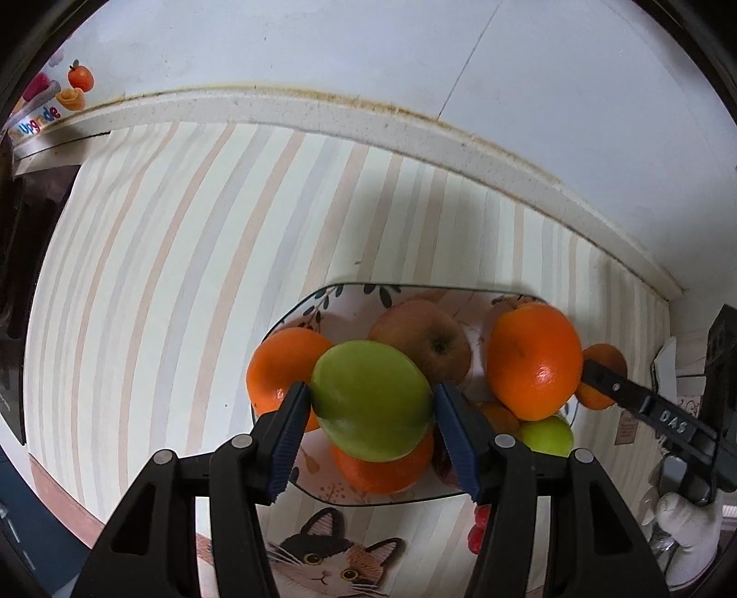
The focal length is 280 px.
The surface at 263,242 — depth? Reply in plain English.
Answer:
The surface at 263,242 has a depth from the camera of 21.3 centimetres.
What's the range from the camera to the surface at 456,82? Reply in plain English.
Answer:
The surface at 456,82 has a depth from the camera of 16.0 centimetres.
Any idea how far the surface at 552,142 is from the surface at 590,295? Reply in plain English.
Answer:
The direct distance between the surface at 552,142 and the surface at 590,295 works out to 18.4 centimetres.
